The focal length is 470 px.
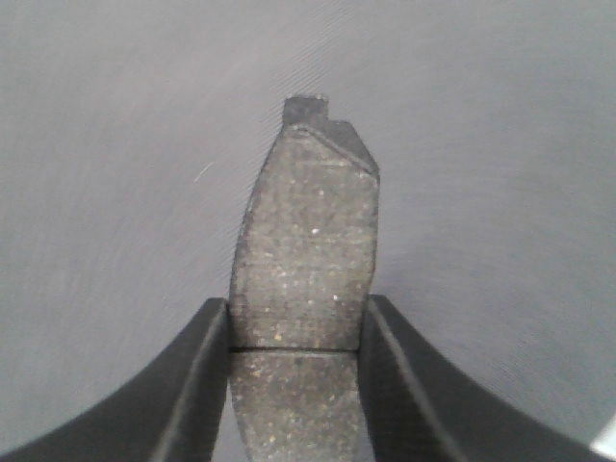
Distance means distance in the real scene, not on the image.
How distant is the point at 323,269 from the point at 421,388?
4.1 centimetres

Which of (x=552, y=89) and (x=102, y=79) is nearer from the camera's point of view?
(x=102, y=79)

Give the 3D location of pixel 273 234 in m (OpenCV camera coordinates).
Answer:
(-0.005, 0.006, 0.112)

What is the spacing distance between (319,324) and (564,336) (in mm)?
201

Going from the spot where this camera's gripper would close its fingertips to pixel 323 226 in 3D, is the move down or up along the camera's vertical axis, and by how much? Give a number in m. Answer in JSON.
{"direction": "up", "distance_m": 0.026}

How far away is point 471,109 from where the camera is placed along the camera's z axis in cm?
28.7

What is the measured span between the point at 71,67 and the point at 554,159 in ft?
0.92

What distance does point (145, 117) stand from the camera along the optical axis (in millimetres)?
259

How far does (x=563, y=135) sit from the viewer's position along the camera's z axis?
289 mm

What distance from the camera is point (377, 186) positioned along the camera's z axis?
0.381 ft

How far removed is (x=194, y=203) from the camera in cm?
24.8

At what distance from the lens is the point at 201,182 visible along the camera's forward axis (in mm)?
252

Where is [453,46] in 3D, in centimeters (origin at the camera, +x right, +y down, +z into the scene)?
(9.7, -10.1, 29.8)

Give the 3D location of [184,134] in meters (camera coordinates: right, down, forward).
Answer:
(-0.061, -0.041, 0.259)

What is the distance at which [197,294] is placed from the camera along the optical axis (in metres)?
0.23

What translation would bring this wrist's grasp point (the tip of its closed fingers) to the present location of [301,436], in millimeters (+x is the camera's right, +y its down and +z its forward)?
(1, 27, 0)

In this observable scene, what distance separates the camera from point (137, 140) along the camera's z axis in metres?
0.26

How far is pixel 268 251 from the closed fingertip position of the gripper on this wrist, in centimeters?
2.3

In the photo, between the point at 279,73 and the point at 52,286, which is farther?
the point at 279,73

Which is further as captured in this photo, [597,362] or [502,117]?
[502,117]

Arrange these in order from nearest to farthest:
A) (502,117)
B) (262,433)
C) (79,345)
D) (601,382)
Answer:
(262,433)
(79,345)
(601,382)
(502,117)

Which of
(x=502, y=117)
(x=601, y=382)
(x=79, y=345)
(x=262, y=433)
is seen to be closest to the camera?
(x=262, y=433)

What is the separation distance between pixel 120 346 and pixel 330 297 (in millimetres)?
146

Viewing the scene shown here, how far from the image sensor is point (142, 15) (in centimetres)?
27.8

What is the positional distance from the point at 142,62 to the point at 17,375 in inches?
6.73

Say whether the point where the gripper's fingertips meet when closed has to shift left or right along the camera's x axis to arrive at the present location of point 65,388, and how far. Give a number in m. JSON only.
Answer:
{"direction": "left", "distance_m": 0.104}
